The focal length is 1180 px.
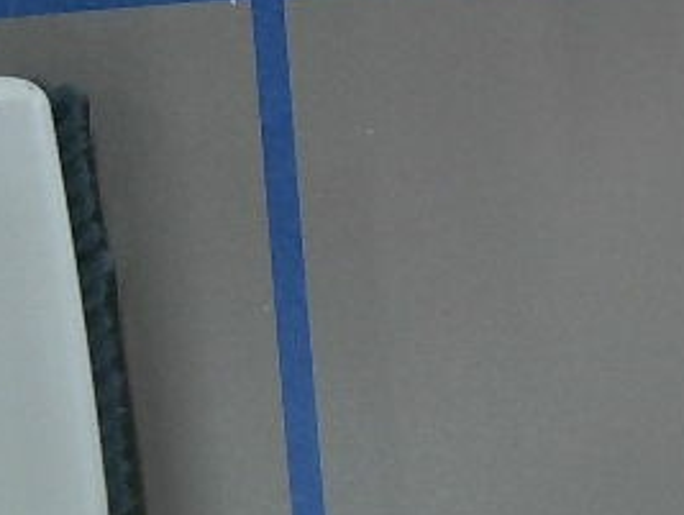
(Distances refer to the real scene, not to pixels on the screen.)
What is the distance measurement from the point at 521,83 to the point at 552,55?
1.3cm

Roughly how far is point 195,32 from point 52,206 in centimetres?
7.9

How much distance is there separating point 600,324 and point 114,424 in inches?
5.92

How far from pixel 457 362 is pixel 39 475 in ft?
0.415

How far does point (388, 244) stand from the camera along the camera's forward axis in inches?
14.29

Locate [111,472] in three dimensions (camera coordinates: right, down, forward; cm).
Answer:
(-6.8, 6.4, 36.1)

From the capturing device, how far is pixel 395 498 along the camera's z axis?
369 mm

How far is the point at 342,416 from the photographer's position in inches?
14.46

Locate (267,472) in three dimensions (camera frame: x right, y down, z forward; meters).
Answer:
(-0.022, 0.065, 0.369)

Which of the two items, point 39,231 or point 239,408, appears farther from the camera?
point 239,408

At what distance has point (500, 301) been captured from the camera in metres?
0.364

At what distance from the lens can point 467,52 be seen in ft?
1.173

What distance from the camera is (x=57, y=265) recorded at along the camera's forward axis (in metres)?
0.313

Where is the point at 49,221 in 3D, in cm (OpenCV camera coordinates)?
(-7.6, -1.0, 31.2)

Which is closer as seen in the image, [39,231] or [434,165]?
[39,231]

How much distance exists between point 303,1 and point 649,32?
0.349 ft

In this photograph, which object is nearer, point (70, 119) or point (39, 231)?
point (39, 231)

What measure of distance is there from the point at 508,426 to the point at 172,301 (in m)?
0.110

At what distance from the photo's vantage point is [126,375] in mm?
367

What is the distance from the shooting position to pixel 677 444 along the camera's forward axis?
36.6 centimetres

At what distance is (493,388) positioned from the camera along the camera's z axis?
0.366m
